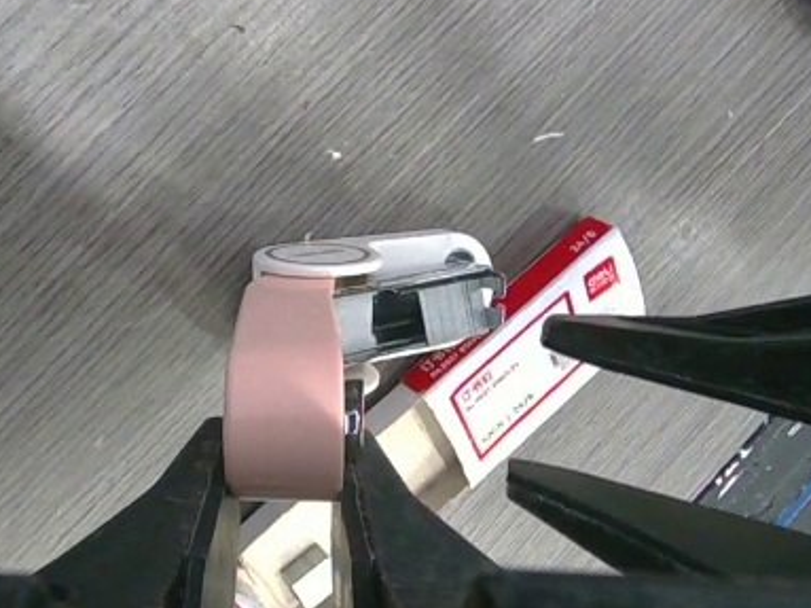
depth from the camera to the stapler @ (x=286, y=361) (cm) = 11.1
